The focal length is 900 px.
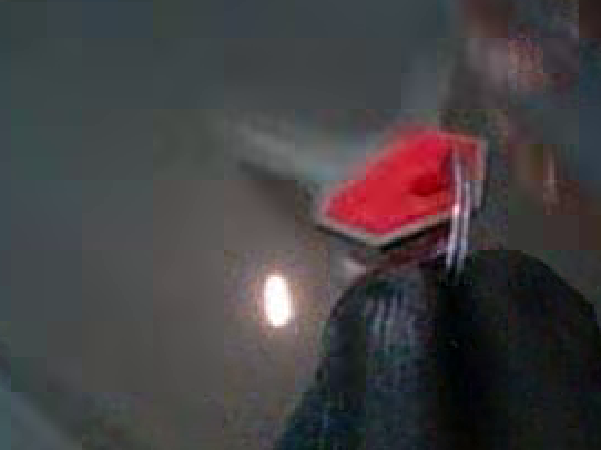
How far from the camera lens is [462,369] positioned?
76mm

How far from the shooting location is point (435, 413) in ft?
0.222

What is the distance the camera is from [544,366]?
0.073 meters

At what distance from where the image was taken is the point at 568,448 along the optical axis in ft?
0.213

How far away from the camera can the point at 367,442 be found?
0.213ft
